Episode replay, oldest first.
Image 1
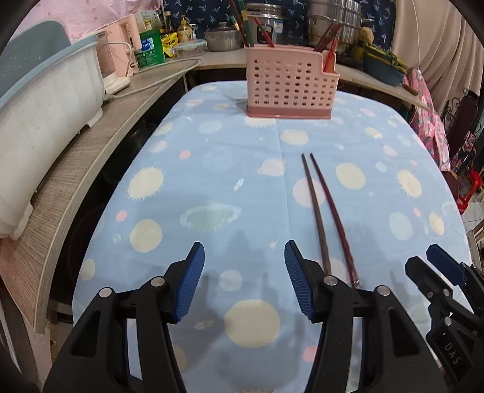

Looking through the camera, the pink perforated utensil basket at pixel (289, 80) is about 290 mm away.
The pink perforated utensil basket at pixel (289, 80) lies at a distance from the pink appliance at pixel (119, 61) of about 575 mm.
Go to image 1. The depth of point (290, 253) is 111 mm.
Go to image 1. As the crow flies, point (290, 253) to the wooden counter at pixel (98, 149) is 298 mm.
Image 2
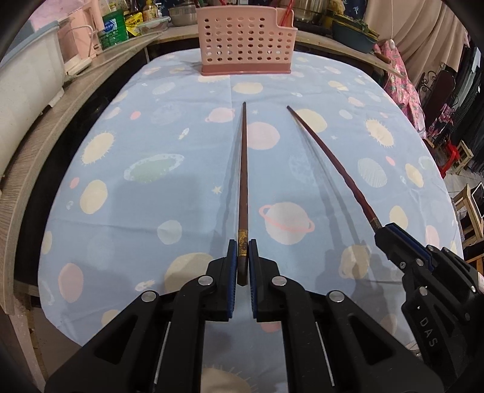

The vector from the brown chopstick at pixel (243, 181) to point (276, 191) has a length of 37 mm.
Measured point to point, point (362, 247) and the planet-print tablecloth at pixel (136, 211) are 230 mm apart.
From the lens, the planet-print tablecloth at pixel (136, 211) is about 167 mm away.
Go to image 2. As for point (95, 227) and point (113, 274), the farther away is point (95, 227).
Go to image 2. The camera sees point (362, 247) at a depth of 153 mm.
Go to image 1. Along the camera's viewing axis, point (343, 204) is 228 mm out.
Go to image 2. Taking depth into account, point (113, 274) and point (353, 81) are 580 mm apart.
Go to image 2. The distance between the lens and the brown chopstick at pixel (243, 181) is 166 mm.
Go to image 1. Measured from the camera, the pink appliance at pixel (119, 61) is 411 mm away.
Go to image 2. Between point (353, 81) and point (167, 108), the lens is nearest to point (167, 108).
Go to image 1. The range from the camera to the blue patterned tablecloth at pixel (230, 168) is 274 mm.
